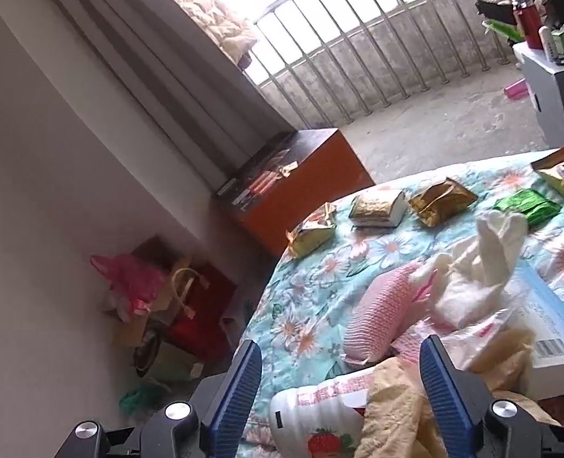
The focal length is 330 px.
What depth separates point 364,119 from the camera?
2.180m

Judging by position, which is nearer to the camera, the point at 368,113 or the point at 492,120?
the point at 492,120

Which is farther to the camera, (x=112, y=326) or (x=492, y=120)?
(x=112, y=326)

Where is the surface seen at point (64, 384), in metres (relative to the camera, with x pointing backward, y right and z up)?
(-1.169, -1.039, -0.654)

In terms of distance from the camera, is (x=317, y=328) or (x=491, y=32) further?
(x=491, y=32)

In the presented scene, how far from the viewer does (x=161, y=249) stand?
4.655 feet

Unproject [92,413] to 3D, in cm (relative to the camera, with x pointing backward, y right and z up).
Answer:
(-121.3, -93.8, -81.4)

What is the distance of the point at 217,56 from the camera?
1153 millimetres

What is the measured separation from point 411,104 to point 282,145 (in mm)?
1101

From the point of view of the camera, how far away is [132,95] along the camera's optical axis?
124.9 centimetres

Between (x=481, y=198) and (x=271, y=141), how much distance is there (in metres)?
1.208

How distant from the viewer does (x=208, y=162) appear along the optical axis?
145.2 centimetres

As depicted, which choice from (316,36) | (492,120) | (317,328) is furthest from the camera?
(316,36)

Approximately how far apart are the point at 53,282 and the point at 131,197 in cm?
57.8

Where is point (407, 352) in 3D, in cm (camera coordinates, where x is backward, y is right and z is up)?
(-21.5, 8.9, -8.9)

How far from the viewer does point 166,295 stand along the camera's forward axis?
4.118 ft

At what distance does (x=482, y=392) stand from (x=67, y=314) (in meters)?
1.655

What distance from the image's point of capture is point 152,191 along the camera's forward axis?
1.245 m

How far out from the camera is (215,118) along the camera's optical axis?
1.380 meters

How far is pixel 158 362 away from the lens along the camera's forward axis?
4.208ft

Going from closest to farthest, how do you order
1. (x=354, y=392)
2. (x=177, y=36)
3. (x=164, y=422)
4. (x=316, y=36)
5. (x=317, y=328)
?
(x=164, y=422)
(x=354, y=392)
(x=317, y=328)
(x=177, y=36)
(x=316, y=36)

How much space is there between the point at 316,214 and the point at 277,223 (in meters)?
0.491

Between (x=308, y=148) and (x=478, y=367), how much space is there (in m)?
1.001
